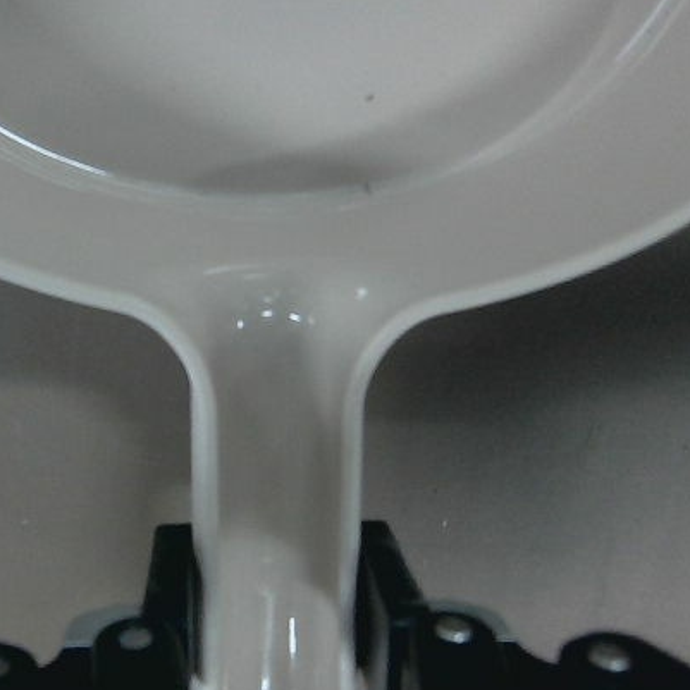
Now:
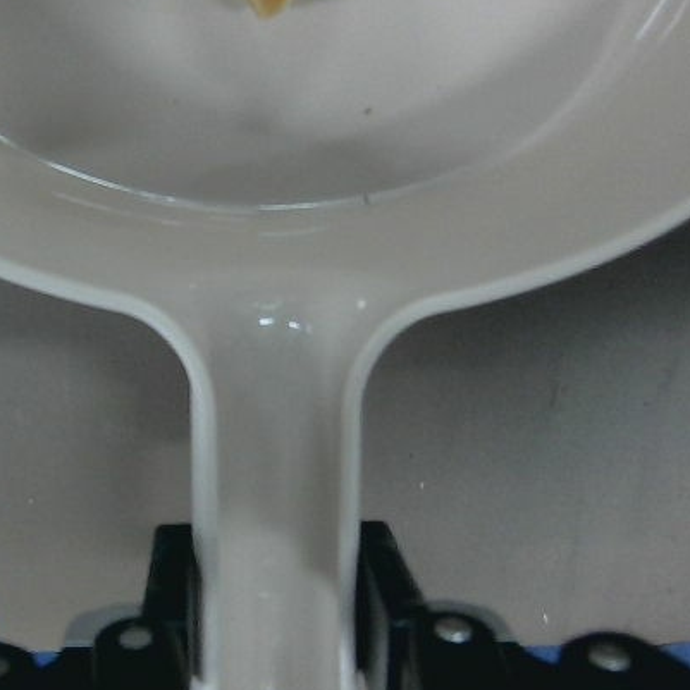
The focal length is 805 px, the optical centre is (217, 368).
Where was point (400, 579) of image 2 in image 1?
on the gripper
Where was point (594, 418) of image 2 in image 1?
[629, 461]
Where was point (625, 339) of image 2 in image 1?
[667, 379]
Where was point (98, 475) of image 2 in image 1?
[99, 499]
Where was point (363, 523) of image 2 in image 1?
on the gripper
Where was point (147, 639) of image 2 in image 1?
on the gripper
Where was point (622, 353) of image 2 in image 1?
[662, 393]
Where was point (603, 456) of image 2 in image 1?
[636, 502]
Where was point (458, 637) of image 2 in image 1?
on the gripper
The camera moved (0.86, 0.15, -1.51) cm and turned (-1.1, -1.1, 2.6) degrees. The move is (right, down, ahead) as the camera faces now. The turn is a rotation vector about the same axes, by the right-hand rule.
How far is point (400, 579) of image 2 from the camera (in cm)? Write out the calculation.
In image 1: it moves with the camera, so can't triangulate
Estimated depth ≈ 12.9 cm
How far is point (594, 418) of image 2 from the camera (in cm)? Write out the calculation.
In image 1: (629, 461)
Lens distortion: small
With the camera's turn undone = (629, 461) rotated by (1.1, 1.1, -2.6) degrees = (651, 427)
Disparity in x = 651 - 594 = 57 px
Pixels from centre = 651 - 217 = 434 px
Depth = (focal length · move right - pixels from centre · move ahead) / disparity = (805 · 0.86 - 434 · (-1.51)) / 57 = (692.3 - (-655.34)) / 57 = 1347.64 / 57 = 23.6 cm
